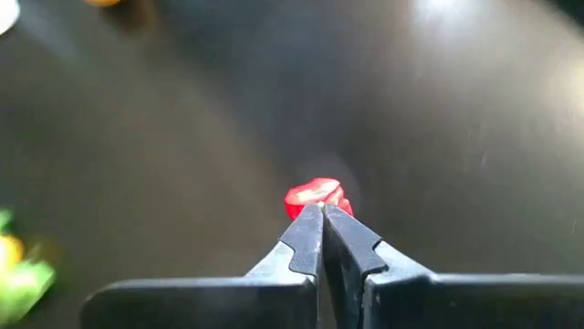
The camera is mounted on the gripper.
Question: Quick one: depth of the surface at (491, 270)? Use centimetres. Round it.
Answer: 22 cm

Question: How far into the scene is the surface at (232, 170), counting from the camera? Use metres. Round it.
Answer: 0.25 m

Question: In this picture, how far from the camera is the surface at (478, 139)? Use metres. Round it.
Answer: 0.25 m

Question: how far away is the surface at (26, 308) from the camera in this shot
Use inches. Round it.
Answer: 9 in

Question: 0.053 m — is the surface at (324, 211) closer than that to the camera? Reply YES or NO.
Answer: NO

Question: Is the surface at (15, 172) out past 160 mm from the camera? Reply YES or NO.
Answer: YES

